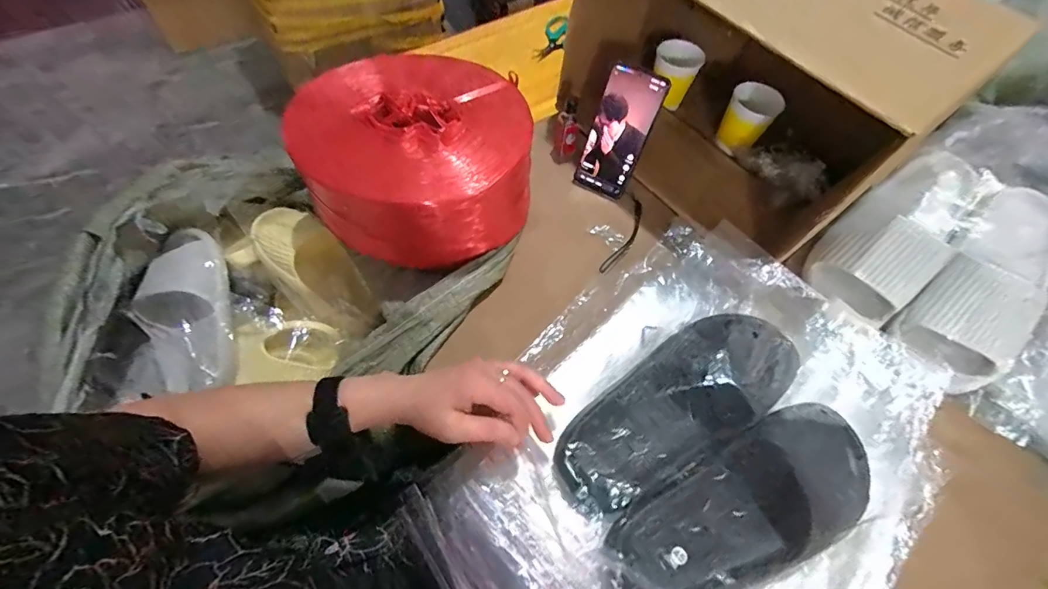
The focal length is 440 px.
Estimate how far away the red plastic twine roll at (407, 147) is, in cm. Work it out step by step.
Edge pixels: (281, 136), (533, 136)
Actual size parallel to the image plane ~ 30.4 cm
Apparent size = 533 - 281 = 252 px
Depth = focal length * actual size / apparent size = 440 * 30.4 / 252 = 53.1 cm
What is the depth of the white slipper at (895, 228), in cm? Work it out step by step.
Edge pixels: (828, 299), (965, 162)
Actual size parallel to the image plane ~ 23.8 cm
Apparent size = sqrt((965 - 828)**2 + (299 - 162)**2) = 194 px
Depth = focal length * actual size / apparent size = 440 * 23.8 / 194 = 54.0 cm
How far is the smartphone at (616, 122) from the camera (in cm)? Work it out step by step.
Edge pixels: (643, 70), (592, 190)
Actual size parallel to the image plane ~ 17.0 cm
Apparent size = sqrt((643 - 592)**2 + (190 - 70)**2) = 130 px
Depth = focal length * actual size / apparent size = 440 * 17.0 / 130 = 57.5 cm
